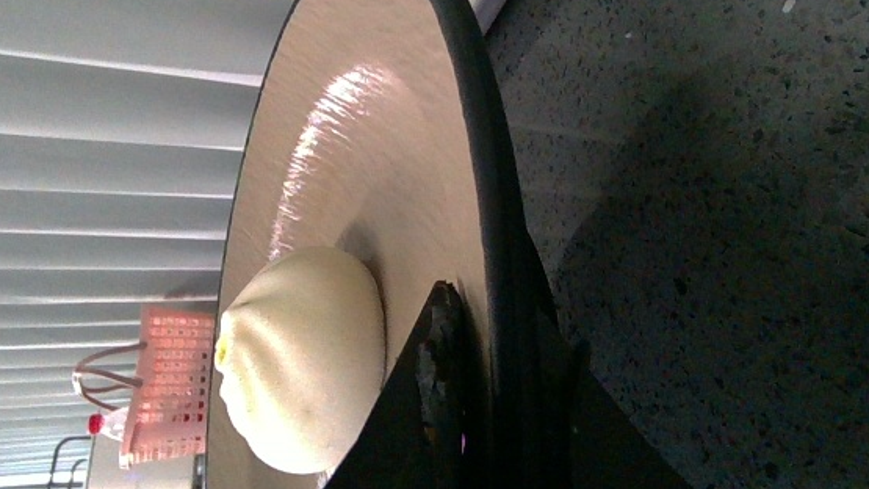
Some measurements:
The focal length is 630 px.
The bun has a depth from the camera of 151 mm.
A gripper closing on the bun needs an opening of about 44 mm.
